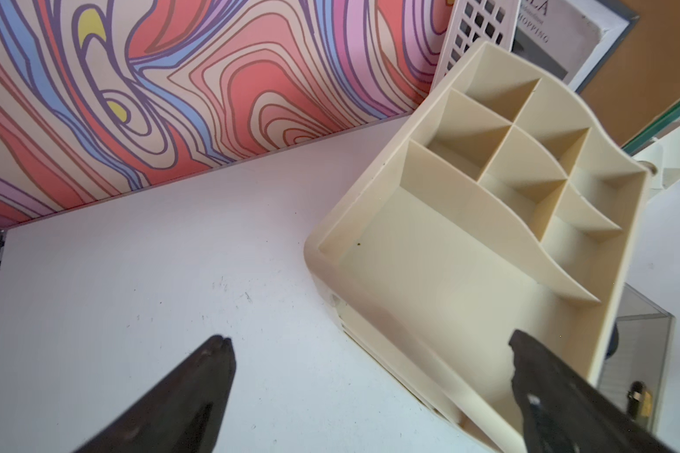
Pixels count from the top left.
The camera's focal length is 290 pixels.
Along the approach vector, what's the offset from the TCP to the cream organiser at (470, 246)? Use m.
0.102 m along the approach axis.

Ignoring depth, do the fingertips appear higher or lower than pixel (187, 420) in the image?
In the image, the fingertips appear higher than pixel (187, 420).

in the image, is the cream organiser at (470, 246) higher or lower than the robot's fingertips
In the image, the cream organiser at (470, 246) appears higher than the robot's fingertips.

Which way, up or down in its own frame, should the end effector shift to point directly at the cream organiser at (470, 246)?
It's down.

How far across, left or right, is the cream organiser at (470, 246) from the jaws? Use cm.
Looks like 7.1 cm right.

